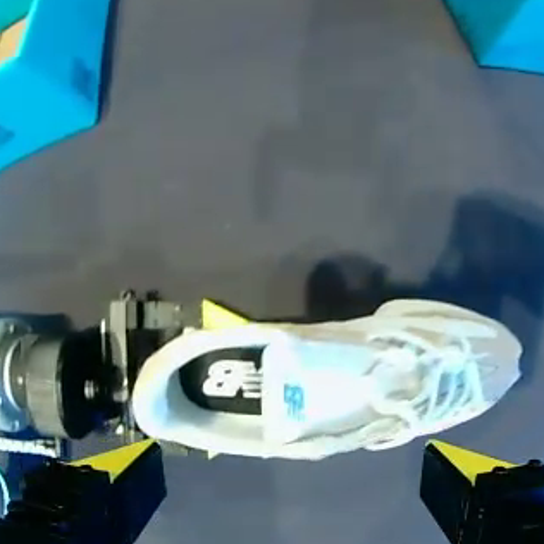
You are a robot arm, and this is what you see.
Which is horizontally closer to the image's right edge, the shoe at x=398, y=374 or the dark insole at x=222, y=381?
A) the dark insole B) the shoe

B

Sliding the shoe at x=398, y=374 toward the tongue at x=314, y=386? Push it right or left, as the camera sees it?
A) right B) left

B

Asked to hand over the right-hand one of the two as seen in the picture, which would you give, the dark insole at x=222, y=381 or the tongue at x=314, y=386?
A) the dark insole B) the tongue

B

